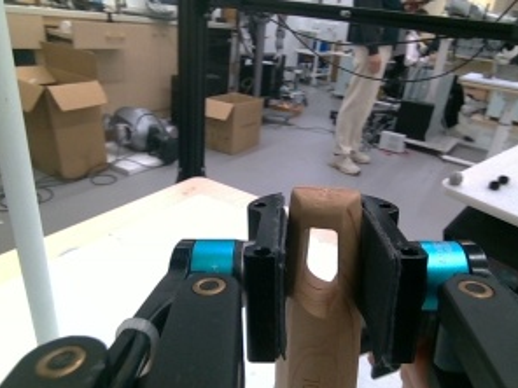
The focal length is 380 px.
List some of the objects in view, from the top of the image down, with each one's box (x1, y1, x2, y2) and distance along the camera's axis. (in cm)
wooden cabinet: [49, 21, 177, 114]; 285.9 cm
white pole: [425, 38, 452, 103]; 334.7 cm
cardboard box: [16, 44, 107, 178]; 189.0 cm
cardboard box: [205, 93, 262, 154]; 264.6 cm

